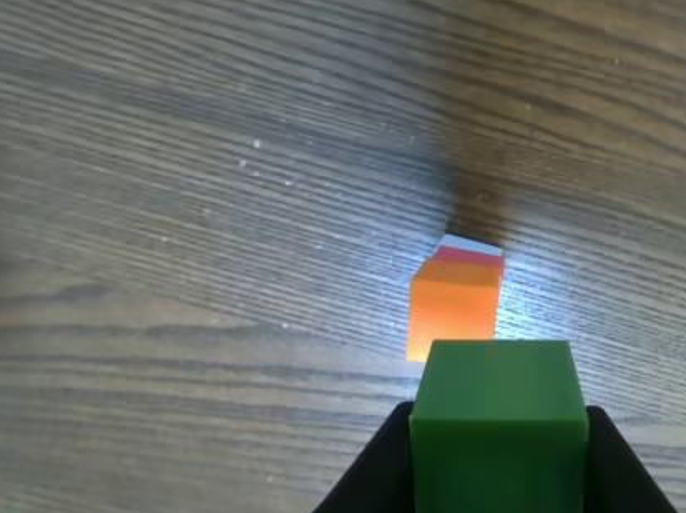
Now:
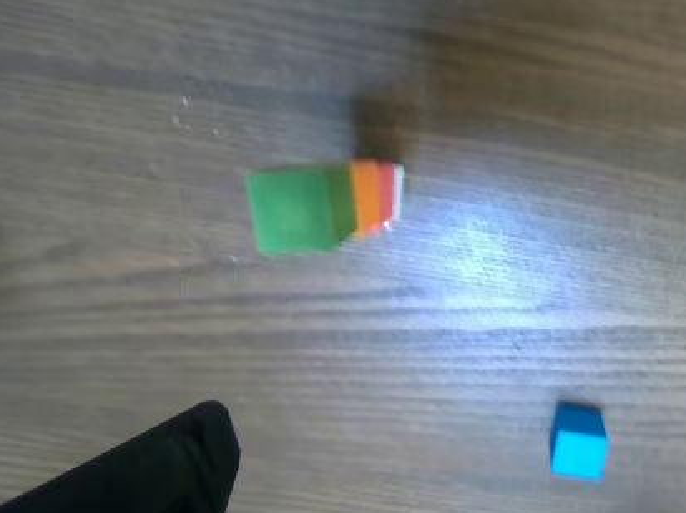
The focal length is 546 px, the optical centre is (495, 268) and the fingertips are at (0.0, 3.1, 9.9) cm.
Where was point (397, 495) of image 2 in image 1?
out of view
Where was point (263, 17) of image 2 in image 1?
[366, 61]
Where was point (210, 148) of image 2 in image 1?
[278, 199]
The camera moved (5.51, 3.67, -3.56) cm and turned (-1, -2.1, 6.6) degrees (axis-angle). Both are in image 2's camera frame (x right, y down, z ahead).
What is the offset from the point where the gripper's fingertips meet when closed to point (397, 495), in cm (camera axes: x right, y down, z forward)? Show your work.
Match in image 1: out of view, so can't triangulate
Depth ≈ 32.3 cm
Right of the camera ≈ -5.8 cm
Down from the camera ≈ 13.6 cm
From the fingertips = (right, down, depth) - fingertips = (-5.8, 13.6, 32.3) - (0.0, 3.1, 9.9) = (-5.8, 10.5, 22.4) cm
Would closing now pinch that exact spot? no
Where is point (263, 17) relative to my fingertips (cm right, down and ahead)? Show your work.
Match in image 1: (366, 61)
Lens distortion: small
Corrected for the turn = (366, 61) rotated by (1, 2.1, -6.6) degrees = (363, 67)
Disparity in x = 363 - 263 = 100 px
Pixels from centre = 363 - 495 = -132 px
Depth = (focal length * move right - pixels from centre * move ahead) / disparity = (546 * 5.51 - (-132) * (-3.56)) / 100 = (3008.46 - 469.92) / 100 = 2538.54 / 100 = 25.4 cm
Right of the camera ≈ -10.9 cm
Down from the camera ≈ -11.8 cm
From the fingertips = (right, down, depth) - fingertips = (-10.9, -11.8, 25.4) - (0.0, 3.1, 9.9) = (-10.9, -14.9, 15.5) cm
Would closing now pinch that exact spot? no
